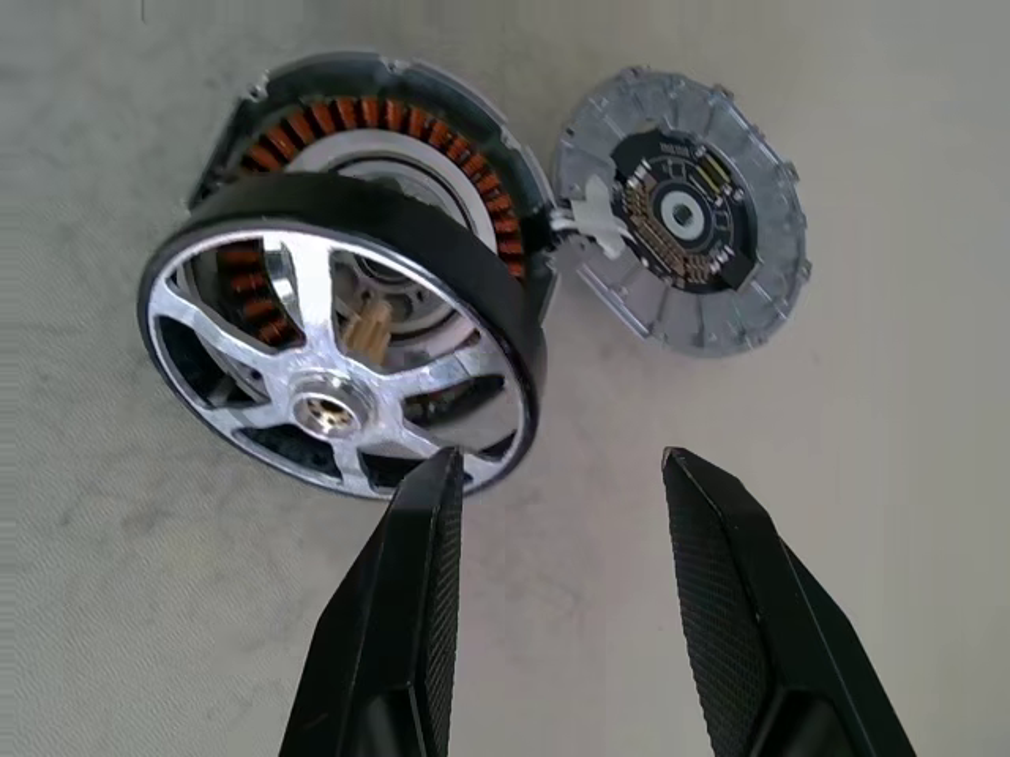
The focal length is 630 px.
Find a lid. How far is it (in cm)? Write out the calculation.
Location: (682, 213)
Opposite edges: (582, 100), (778, 326)
Apparent size = sqrt((778 - 582)^2 + (326 - 100)^2) = 299 px
True size: about 8.9 cm
Depth = focal length * true size / apparent size = 630 * 8.9 / 299 = 18.8 cm
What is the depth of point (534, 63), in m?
0.198
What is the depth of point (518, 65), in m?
0.195
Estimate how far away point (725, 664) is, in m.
0.073
